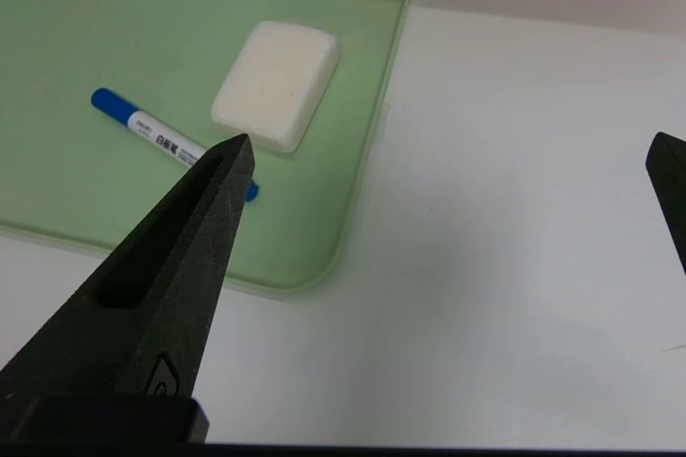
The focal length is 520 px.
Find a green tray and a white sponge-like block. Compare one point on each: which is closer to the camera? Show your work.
Green tray: at (92, 2), depth ~ 41.6 cm
White sponge-like block: at (277, 80), depth ~ 33.8 cm
Compare the depths: 33.8 < 41.6
Closer to the camera: white sponge-like block
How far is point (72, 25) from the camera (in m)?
0.409
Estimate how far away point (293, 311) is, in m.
0.309
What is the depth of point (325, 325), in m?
0.304
